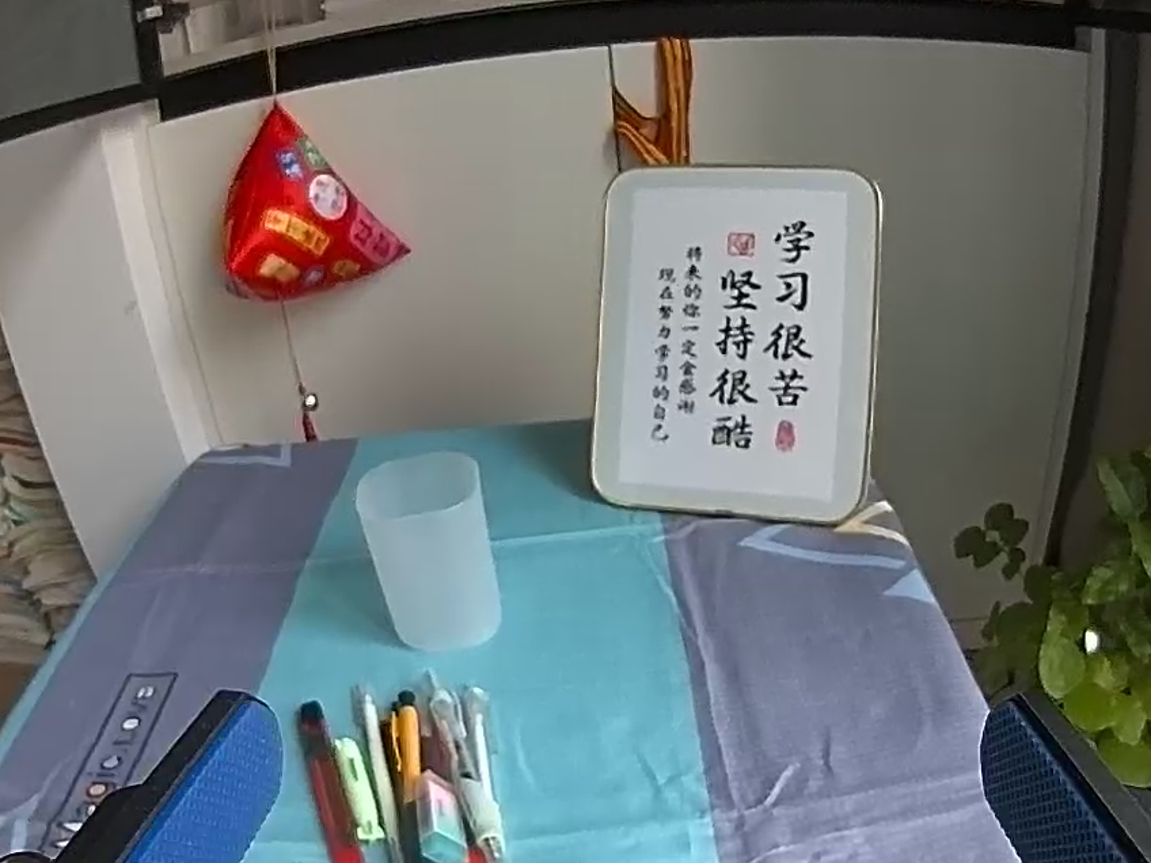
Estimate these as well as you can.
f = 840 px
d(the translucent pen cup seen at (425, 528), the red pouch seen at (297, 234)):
43.1 cm.
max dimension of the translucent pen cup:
11.5 cm.
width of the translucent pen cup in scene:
6.5 cm.
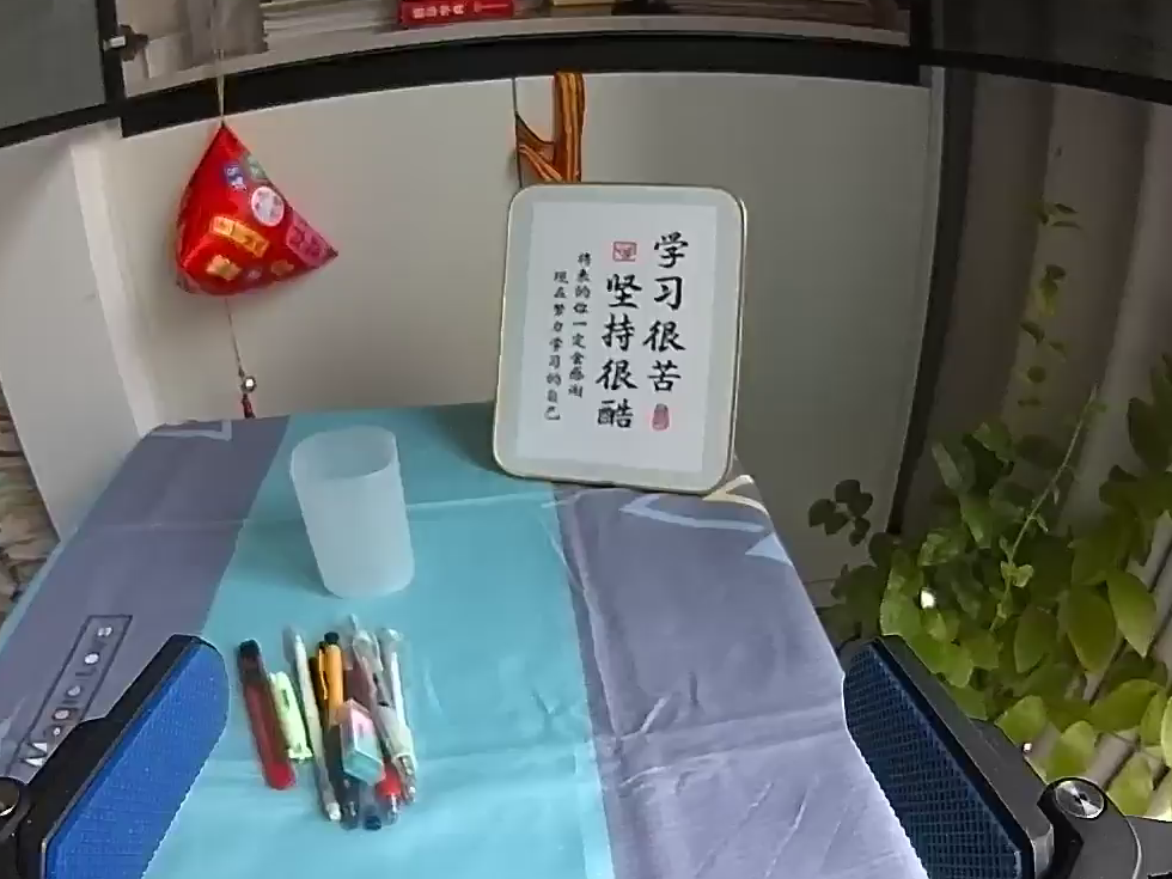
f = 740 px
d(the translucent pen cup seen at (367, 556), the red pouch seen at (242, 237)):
44.3 cm.
